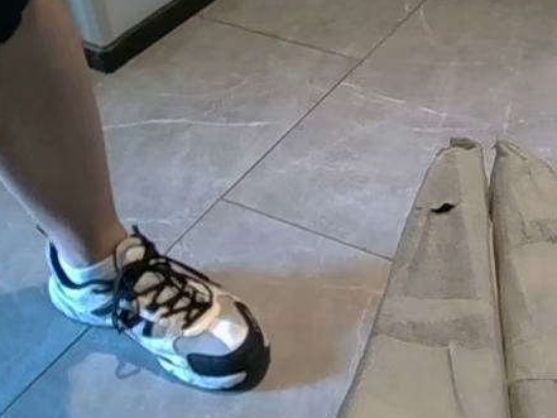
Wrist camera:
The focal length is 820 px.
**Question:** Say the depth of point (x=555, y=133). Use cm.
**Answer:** About 123.7 cm

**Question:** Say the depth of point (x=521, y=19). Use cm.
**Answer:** About 151.1 cm

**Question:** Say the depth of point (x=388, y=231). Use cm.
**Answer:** About 110.1 cm

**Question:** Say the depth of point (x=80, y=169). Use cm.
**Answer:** About 85.0 cm

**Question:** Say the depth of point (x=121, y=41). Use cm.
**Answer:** About 146.5 cm

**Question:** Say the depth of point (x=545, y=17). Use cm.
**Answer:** About 151.4 cm

